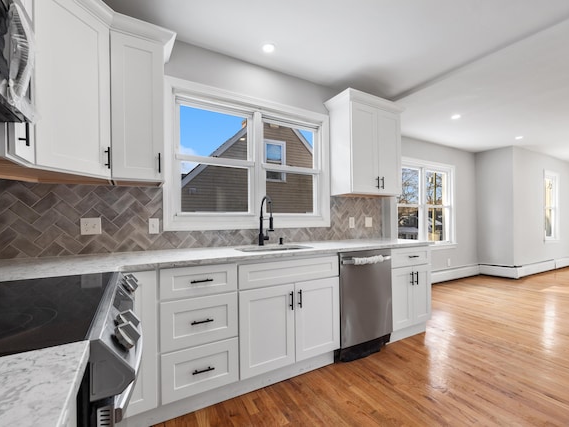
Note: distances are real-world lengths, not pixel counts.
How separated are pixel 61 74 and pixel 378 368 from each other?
2.85 meters

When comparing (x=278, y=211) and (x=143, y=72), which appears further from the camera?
(x=278, y=211)

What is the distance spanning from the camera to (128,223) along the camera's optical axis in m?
2.04

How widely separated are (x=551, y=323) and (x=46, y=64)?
4.89m

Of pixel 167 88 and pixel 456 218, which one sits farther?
pixel 456 218

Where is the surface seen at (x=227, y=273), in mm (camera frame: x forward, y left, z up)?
(1796, 367, -385)

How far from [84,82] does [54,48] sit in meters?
0.19

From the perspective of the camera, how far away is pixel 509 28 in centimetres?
214

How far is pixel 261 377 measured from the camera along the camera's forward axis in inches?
78.2

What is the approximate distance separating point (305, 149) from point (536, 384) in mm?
2694

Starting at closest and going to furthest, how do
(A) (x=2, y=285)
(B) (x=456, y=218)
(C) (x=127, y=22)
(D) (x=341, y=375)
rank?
(A) (x=2, y=285), (C) (x=127, y=22), (D) (x=341, y=375), (B) (x=456, y=218)

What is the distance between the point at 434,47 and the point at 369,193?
4.56 feet

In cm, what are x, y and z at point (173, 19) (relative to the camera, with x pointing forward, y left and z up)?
(205, 82, 143)

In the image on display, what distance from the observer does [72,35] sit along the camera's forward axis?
59.0 inches

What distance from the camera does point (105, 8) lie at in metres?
1.64

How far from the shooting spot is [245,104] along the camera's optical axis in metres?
2.58

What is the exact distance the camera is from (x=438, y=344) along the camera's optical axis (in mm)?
2647

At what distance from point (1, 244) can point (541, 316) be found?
515 centimetres

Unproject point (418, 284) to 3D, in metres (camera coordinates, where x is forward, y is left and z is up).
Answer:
(2.83, -1.35, -0.71)

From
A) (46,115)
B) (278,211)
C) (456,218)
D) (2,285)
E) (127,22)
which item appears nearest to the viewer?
(2,285)

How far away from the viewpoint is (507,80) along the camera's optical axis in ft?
9.45

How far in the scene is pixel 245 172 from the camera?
2.68 metres

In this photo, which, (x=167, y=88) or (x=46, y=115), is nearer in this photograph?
(x=46, y=115)
